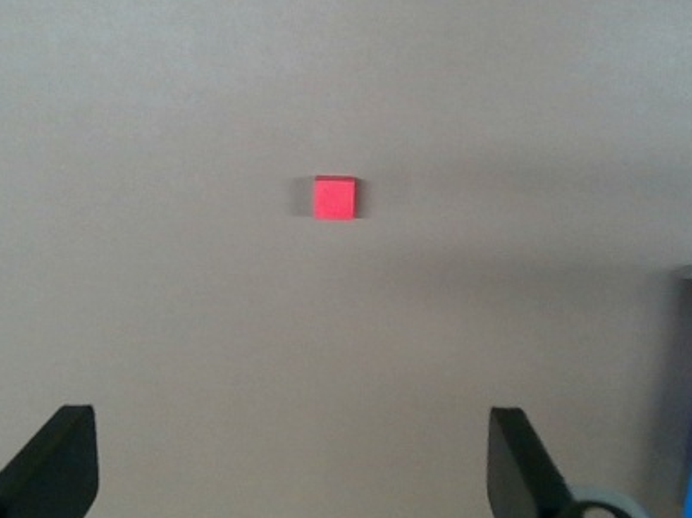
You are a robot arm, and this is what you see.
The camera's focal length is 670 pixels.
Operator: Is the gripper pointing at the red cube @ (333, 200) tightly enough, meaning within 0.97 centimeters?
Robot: No.
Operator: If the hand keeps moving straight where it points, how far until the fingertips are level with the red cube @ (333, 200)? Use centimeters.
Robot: 42.9 centimeters.
